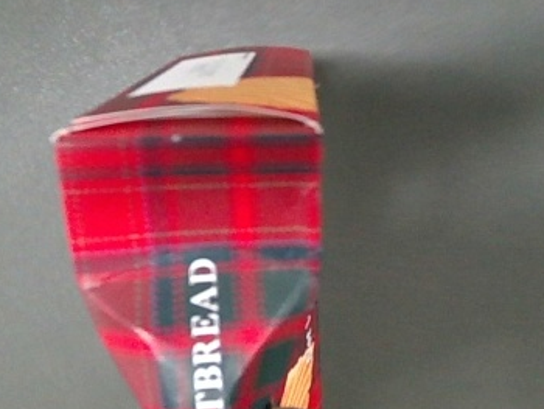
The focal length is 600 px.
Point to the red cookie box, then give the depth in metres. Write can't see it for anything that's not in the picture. [196, 252], 0.095 metres
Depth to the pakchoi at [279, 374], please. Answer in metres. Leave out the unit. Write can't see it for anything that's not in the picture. can't see it
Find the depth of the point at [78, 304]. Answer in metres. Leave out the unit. 0.255
